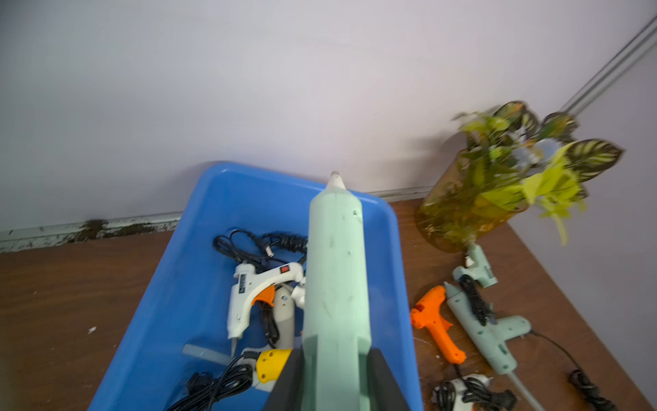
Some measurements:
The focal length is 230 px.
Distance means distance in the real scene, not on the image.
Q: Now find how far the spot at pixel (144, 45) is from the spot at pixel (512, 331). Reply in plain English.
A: roughly 27.2 inches
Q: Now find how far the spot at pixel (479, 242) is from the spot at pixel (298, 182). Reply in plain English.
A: roughly 20.1 inches
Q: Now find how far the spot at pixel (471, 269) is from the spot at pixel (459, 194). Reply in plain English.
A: roughly 6.4 inches
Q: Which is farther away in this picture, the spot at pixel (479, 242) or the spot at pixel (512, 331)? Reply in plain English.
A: The spot at pixel (479, 242).
